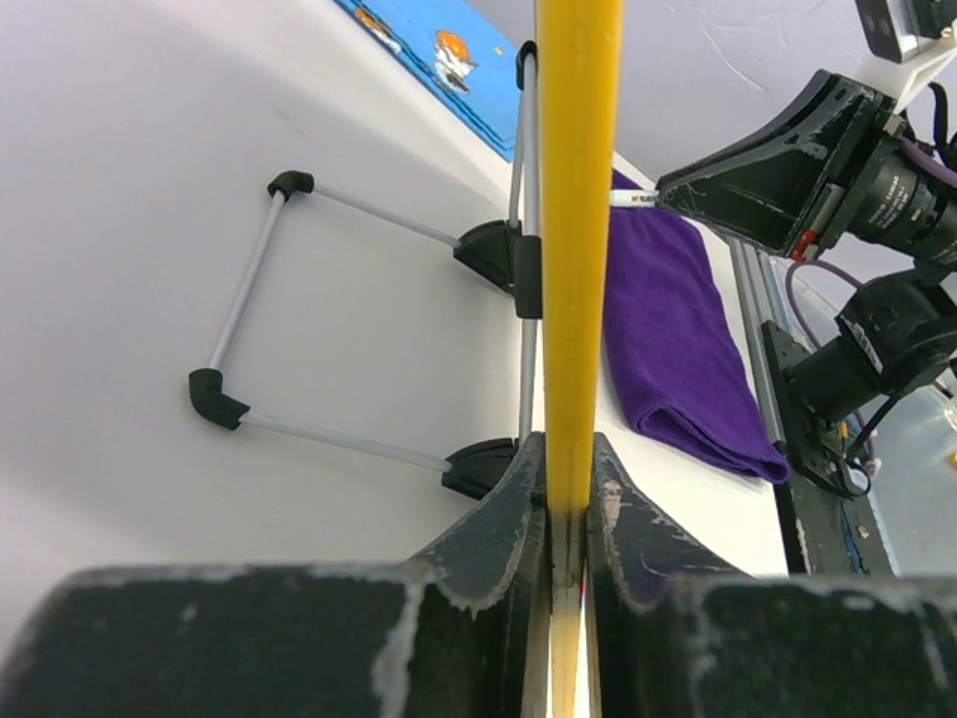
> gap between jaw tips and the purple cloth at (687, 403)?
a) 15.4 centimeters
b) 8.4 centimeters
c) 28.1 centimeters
c)
